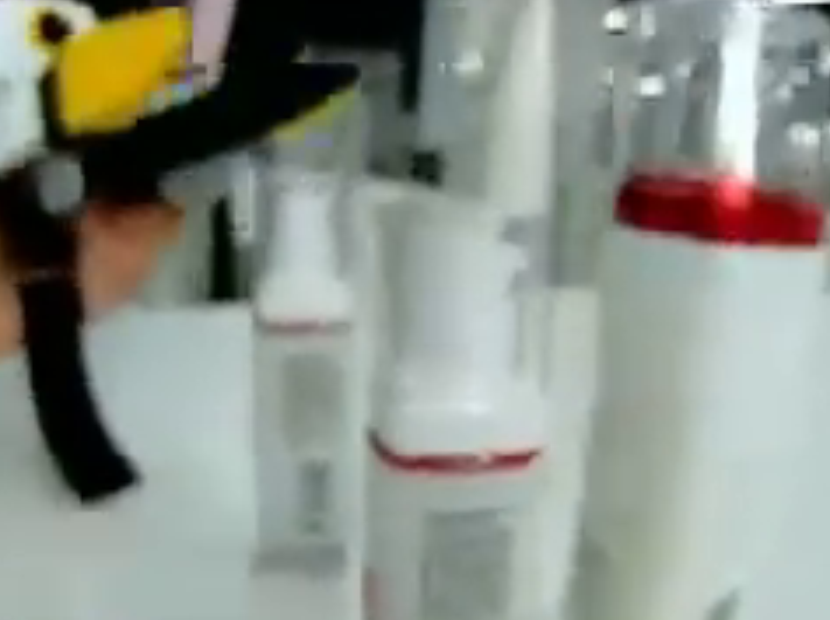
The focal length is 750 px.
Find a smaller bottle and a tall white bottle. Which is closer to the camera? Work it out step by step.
Smaller bottle: at (302, 299), depth ≈ 21.0 cm
Tall white bottle: at (709, 274), depth ≈ 13.0 cm
Comparison: 13.0 < 21.0
Closer: tall white bottle
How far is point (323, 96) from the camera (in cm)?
24.0
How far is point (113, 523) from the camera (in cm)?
25.6
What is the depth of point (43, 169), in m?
0.251
